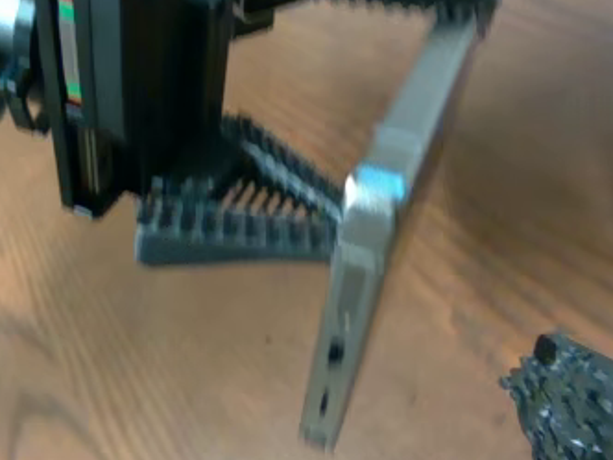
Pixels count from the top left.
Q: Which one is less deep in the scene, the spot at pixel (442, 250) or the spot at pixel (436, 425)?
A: The spot at pixel (436, 425)
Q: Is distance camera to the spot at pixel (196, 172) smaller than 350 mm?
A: Yep
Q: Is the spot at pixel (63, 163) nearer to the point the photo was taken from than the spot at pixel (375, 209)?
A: Nope
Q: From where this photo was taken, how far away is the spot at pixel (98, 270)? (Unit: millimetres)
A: Around 428 mm
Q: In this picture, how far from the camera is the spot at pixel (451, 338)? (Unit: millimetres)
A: Around 313 mm
